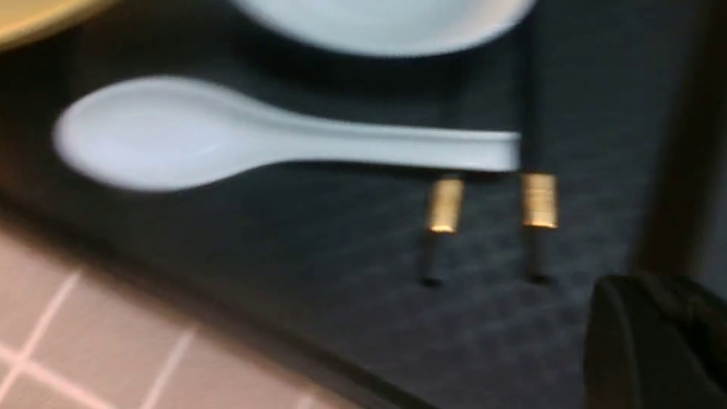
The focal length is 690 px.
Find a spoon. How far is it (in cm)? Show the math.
Pixel: (231, 138)
Edge pixels: (52, 133), (519, 133)
Apparent size = 519 − 52 = 467 px
Physical size ≈ 18.3 cm
Distance = focal length × physical size ÷ apparent size = 690 × 18.3 ÷ 467 = 27.0 cm
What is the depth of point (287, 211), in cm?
26.0
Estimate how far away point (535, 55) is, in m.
0.282
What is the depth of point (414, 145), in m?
0.268
